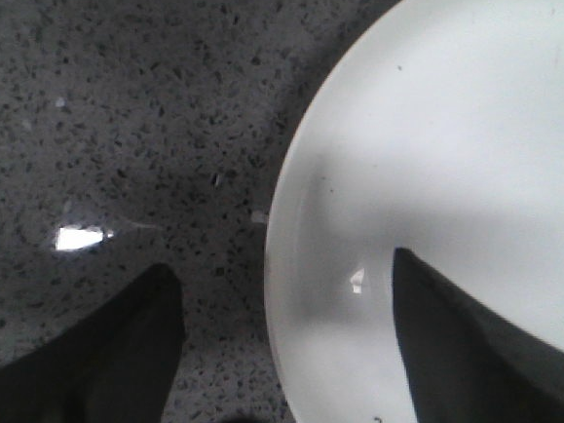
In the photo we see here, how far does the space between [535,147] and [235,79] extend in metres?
0.100

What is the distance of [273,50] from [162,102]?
0.037 m

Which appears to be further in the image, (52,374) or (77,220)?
(77,220)

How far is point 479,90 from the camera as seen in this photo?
152mm

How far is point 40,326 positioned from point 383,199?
10.9 centimetres

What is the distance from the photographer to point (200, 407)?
0.502 feet

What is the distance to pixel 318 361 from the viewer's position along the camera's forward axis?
148 millimetres

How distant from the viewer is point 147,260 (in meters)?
0.145

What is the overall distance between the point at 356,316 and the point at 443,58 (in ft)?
0.281

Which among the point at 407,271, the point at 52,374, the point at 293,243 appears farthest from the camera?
the point at 293,243

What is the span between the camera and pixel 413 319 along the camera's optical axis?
110 mm

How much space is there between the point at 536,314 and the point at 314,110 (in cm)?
10.6

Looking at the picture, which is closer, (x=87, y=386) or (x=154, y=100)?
(x=87, y=386)

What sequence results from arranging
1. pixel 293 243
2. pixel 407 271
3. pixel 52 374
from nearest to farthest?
pixel 52 374
pixel 407 271
pixel 293 243

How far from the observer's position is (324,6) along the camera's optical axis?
0.144 meters

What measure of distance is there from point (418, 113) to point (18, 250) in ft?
0.415

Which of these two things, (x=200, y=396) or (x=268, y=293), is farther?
(x=200, y=396)

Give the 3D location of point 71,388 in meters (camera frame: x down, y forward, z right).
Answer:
(0.024, 0.068, -0.029)

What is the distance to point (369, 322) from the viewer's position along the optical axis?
156mm

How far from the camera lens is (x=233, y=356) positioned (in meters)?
0.153

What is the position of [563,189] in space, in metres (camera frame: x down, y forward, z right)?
(-0.007, 0.160, 0.094)

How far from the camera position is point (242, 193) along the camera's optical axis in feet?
0.483

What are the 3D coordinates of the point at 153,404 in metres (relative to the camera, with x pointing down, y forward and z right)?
(0.040, 0.102, -0.026)
